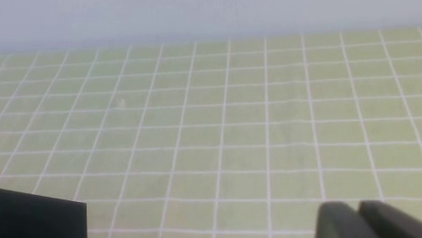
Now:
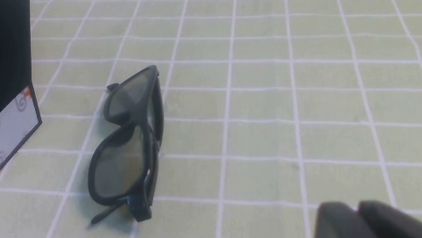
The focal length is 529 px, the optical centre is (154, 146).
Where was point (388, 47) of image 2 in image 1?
[421, 215]
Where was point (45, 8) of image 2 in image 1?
[88, 160]
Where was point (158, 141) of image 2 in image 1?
out of view
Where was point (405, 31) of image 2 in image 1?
out of view
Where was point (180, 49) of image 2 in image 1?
[220, 215]
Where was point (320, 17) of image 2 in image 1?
[352, 172]
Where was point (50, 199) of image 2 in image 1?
out of view
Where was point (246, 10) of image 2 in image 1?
[279, 163]
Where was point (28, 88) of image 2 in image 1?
out of view
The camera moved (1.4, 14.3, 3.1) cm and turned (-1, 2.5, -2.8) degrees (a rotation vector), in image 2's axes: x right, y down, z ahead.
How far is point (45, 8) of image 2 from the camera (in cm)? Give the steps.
Same point in image 1: (88, 160)
Lens distortion: small
Without the rotation = (88, 160) rotated by (1, -2.5, 2.8) degrees = (64, 147)
Disparity in y = 147 − 8 = 139 px
Pixels from centre = 147 − 146 = 1 px
Depth = (focal length × move down − pixels from centre × move ahead) / disparity = (529 × 14.3 − 1 × 3.1) / 139 = (7564.7 − 3.1) / 139 = 7561.6 / 139 = 54.4 cm
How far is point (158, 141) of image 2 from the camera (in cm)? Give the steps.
Same point in image 1: out of view, so can't triangulate
Depth by eye ≈ 36.3 cm
